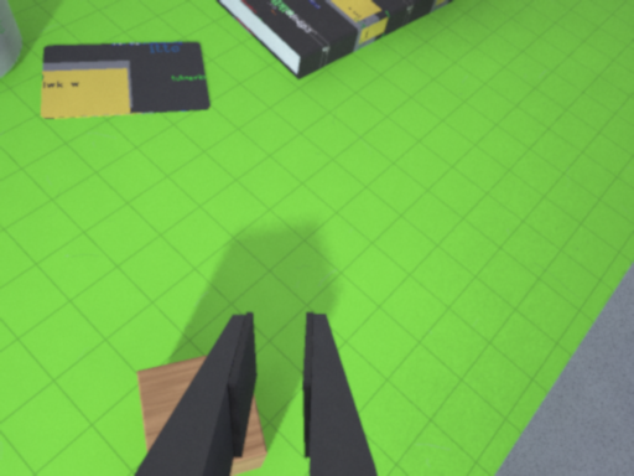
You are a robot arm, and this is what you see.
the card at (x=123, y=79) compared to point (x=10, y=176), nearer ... point (x=10, y=176)
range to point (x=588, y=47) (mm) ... 373
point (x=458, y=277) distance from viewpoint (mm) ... 263
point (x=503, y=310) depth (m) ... 0.257
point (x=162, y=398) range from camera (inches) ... 7.0
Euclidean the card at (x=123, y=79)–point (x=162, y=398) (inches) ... 7.5
